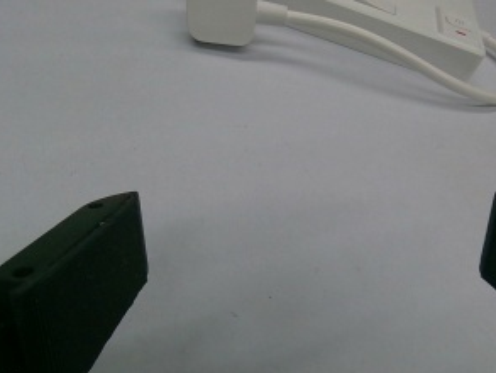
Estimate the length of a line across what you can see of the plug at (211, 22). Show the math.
Real size ≈ 3.6 cm
Edges: (187, 22), (254, 22)
Apparent size = 254 - 187 = 67 px
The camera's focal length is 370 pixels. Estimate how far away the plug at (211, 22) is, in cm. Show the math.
Distance = focal length · real size / apparent size = 370 · 3.6 / 67 = 19.9 cm
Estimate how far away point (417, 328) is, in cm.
13.9
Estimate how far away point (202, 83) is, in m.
0.19
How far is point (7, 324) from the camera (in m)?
0.06
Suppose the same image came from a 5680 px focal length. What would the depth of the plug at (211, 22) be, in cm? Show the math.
Distance = focal length · real size / apparent size = 5680 · 3.6 / 67 = 305.2 cm
